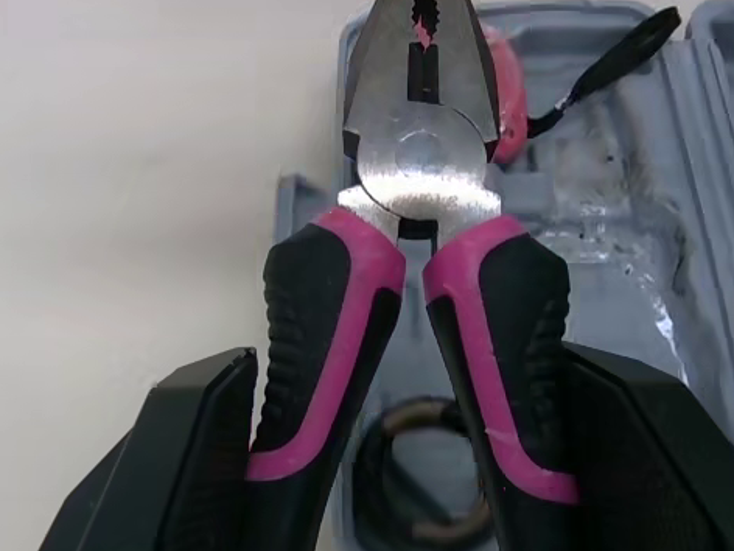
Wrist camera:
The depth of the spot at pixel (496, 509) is 78 millimetres.
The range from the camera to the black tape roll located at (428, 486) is 162 millimetres.
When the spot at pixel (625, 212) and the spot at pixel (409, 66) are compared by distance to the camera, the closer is the spot at pixel (409, 66).
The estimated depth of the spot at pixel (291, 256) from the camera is 90 millimetres.
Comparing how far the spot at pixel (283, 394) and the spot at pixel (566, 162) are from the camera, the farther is the spot at pixel (566, 162).
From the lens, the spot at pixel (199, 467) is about 63 millimetres away.
